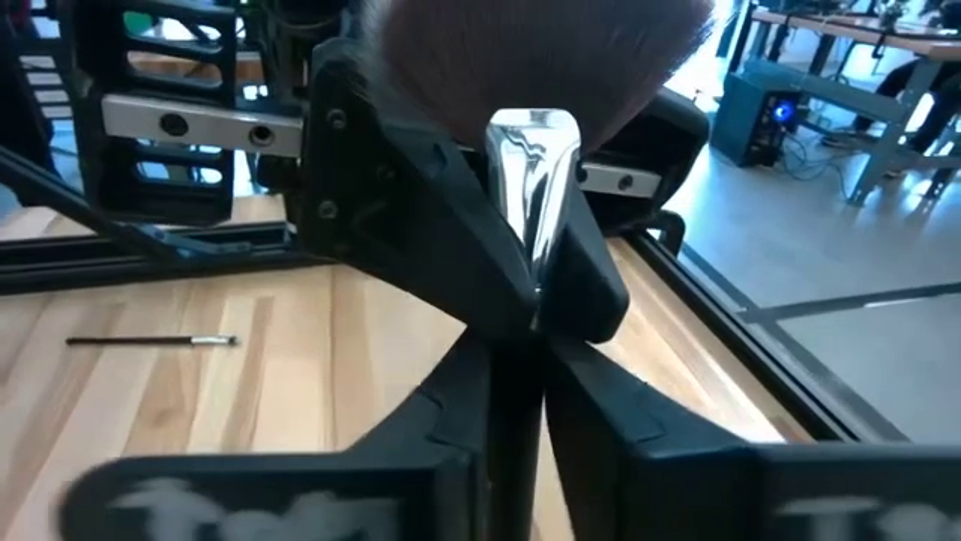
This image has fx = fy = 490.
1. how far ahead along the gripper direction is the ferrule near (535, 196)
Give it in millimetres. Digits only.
6
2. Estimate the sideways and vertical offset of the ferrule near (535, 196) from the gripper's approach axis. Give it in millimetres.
right 2; up 33
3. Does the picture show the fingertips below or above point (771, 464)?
above
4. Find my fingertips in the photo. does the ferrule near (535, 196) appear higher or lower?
higher
